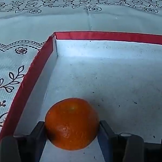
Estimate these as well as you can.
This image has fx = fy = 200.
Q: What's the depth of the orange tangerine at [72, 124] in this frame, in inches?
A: 5.3 inches
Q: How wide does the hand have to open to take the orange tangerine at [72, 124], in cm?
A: 3.9 centimeters
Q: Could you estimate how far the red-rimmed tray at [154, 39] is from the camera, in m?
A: 0.226 meters
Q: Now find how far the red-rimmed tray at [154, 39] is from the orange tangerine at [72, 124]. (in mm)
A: 156 millimeters
